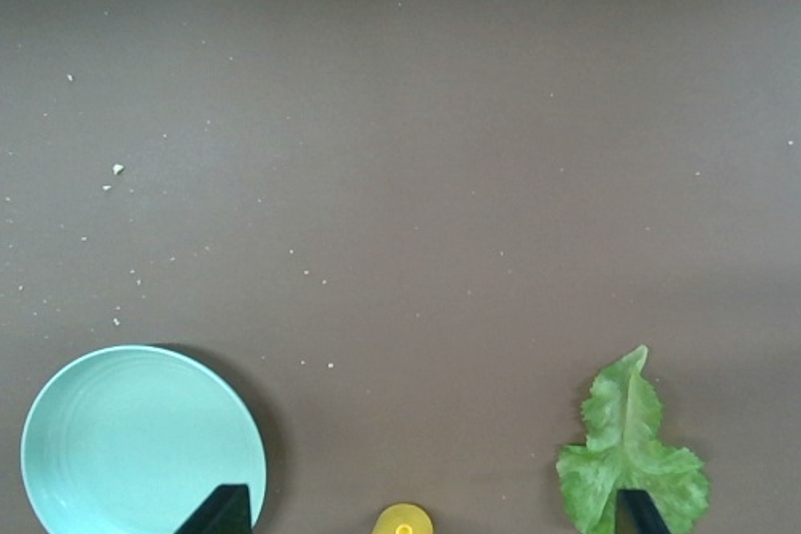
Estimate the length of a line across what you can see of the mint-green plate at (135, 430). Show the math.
Physical size ≈ 19.2 cm
Opposite edges: (26, 484), (249, 412)
Size in the image = √((249 - 26)² + (484 - 412)²) = 234 px
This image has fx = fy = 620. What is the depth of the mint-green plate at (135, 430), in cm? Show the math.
Distance = focal length · physical size / size in the image = 620 · 19.2 / 234 = 50.9 cm
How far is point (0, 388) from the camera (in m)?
0.511
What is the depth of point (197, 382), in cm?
49.1
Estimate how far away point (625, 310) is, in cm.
48.5
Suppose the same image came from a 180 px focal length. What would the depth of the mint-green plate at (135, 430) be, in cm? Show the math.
Distance = focal length · physical size / size in the image = 180 · 19.2 / 234 = 14.8 cm
